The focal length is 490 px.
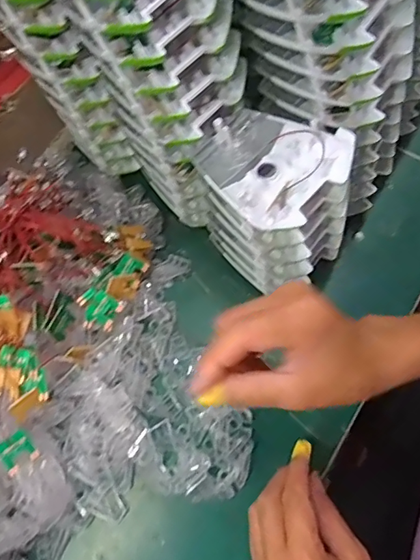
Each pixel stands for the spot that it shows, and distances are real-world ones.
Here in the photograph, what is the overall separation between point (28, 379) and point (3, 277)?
8.5 centimetres

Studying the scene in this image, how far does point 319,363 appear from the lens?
28.3 centimetres

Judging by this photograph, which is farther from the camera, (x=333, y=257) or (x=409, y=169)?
(x=409, y=169)

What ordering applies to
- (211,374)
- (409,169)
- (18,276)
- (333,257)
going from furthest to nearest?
(409,169), (333,257), (18,276), (211,374)

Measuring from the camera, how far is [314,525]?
0.339m

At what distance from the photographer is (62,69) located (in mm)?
412

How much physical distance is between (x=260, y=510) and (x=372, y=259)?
0.830 ft

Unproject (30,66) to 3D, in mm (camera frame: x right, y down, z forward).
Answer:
(-162, -194, 422)

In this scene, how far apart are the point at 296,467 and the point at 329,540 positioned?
50 millimetres

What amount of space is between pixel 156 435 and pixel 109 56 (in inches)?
12.23

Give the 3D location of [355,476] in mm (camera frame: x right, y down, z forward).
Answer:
(162, 218, 575)

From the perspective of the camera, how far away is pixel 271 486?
0.370 m

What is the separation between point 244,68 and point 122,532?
1.288 ft

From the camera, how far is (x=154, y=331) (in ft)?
1.501

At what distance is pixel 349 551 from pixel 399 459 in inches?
8.98

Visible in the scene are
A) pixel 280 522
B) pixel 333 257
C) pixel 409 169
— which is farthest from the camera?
pixel 409 169

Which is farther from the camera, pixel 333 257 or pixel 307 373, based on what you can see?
pixel 333 257

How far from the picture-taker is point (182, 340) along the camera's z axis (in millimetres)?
464

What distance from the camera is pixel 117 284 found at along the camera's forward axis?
430 mm

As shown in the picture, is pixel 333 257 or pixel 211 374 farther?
pixel 333 257

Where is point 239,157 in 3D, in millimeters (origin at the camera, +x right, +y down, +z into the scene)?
(23, -100, 387)

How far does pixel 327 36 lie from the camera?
33.6 centimetres

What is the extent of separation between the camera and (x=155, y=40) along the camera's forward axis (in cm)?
32.9
